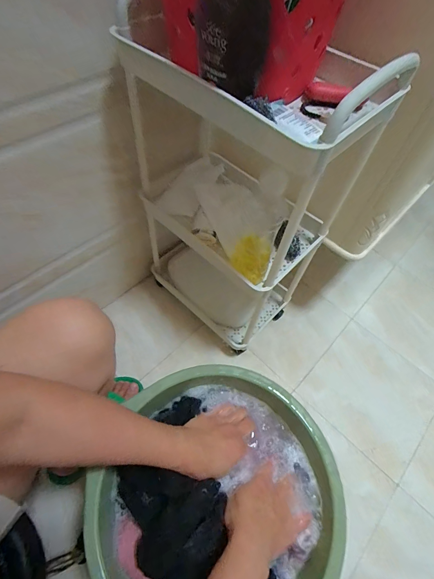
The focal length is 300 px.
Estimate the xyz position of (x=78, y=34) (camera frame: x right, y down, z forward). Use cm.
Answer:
(-20.2, -37.0, 44.2)

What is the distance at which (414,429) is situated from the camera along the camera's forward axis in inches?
29.75

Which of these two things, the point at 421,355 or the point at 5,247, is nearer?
the point at 5,247

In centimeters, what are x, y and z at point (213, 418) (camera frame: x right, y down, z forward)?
(-0.5, 19.7, 46.3)

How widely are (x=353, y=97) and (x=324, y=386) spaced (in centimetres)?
69.3

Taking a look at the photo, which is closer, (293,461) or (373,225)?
(293,461)

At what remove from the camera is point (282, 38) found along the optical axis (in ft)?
1.09

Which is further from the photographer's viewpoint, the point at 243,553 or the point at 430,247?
the point at 430,247

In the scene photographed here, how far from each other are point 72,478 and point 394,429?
75.3 centimetres

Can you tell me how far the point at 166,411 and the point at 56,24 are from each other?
55.7 cm

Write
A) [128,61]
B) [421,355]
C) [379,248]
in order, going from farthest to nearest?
[379,248] → [421,355] → [128,61]

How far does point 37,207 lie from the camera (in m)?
0.53

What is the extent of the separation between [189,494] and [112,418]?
14.7cm

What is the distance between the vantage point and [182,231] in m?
0.63

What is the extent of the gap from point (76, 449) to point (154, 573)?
0.18m

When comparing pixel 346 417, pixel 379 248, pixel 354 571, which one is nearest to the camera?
pixel 354 571

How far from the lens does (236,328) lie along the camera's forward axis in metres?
0.80

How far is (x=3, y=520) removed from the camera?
38.6cm

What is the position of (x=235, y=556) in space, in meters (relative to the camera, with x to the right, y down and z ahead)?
(0.020, 0.285, 0.325)

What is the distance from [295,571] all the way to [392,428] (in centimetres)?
49.9

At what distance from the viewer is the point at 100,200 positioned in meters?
0.62

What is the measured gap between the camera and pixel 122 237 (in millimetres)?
755

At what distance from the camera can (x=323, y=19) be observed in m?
0.35
